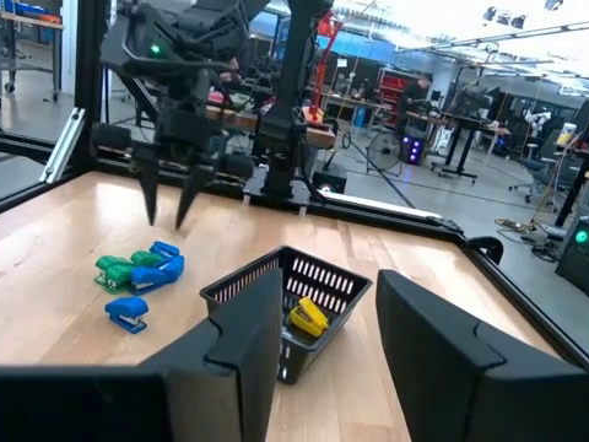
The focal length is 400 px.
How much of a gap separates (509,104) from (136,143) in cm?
518.1

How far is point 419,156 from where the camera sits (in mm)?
4756

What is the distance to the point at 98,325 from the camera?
0.352 meters

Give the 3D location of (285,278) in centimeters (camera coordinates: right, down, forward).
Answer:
(-1.1, 6.7, 47.0)

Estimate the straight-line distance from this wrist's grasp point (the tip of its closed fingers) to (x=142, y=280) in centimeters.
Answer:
34.3

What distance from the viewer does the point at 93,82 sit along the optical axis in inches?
26.89

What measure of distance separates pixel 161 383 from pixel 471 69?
5362 mm

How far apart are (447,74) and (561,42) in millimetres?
1181

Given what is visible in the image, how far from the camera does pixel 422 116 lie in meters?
4.588

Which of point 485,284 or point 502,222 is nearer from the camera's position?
point 485,284

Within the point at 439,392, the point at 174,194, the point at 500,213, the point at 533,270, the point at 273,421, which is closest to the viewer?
the point at 439,392

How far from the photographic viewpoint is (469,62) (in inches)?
181.64

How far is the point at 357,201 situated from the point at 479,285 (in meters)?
0.295

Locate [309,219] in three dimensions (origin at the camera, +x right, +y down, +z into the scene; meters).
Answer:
(0.028, -0.003, 0.734)

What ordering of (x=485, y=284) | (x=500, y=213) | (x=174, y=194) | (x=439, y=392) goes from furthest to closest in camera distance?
1. (x=500, y=213)
2. (x=174, y=194)
3. (x=485, y=284)
4. (x=439, y=392)

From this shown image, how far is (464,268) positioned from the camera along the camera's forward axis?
0.671 meters

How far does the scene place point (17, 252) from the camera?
43.4 cm

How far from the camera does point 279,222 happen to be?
2.257 ft

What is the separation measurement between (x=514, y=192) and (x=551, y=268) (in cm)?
179.3

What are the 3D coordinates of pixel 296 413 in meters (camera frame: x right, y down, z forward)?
(0.002, 0.149, 0.308)

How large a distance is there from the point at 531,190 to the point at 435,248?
14.140 feet

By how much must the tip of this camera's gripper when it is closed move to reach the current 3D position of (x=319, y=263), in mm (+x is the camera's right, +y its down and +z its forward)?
(18, 30, 345)

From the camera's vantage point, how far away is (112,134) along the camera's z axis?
427 mm

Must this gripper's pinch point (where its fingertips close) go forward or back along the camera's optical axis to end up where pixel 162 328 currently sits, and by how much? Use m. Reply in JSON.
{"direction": "forward", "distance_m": 0.258}

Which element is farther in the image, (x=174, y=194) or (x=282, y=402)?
(x=174, y=194)

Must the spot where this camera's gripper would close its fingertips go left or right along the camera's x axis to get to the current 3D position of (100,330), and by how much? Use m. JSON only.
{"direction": "left", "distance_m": 0.180}

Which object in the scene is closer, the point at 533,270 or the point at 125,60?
the point at 125,60
